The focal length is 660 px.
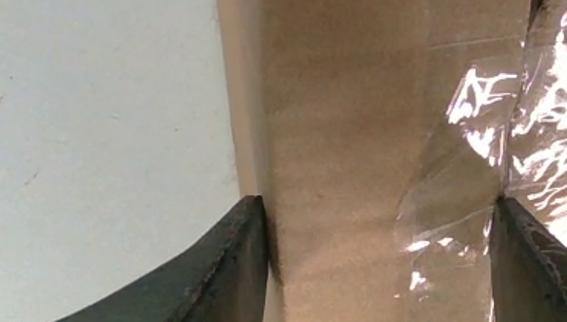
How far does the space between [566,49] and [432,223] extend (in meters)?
0.045

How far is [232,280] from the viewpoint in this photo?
0.369 ft

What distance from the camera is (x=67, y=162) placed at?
0.244 metres

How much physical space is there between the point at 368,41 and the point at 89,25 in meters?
0.133

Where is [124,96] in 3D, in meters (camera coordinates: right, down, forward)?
(-0.053, -0.022, 0.236)

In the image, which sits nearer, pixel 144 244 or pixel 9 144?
pixel 9 144

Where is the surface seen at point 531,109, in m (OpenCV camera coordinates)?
(0.050, -0.010, 0.125)

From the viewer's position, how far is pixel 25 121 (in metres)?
0.231

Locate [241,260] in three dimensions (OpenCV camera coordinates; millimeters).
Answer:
(-7, 17, 119)

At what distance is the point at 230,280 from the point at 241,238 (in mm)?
11

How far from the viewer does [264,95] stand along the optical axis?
0.116 meters

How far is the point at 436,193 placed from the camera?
0.132m

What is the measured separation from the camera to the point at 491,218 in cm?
13.9

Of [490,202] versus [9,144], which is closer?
[490,202]

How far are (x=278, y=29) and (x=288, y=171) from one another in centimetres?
2.8

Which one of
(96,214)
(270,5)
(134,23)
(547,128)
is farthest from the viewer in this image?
(96,214)

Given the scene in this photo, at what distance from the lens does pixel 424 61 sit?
0.379 ft

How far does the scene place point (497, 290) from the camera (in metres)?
0.136

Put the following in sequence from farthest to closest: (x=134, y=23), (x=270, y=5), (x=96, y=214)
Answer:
(x=96, y=214) > (x=134, y=23) > (x=270, y=5)

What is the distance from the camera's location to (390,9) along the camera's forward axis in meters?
0.109

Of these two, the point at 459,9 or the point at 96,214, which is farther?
the point at 96,214

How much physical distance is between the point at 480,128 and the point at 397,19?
31 mm

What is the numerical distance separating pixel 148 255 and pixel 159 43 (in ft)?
0.301
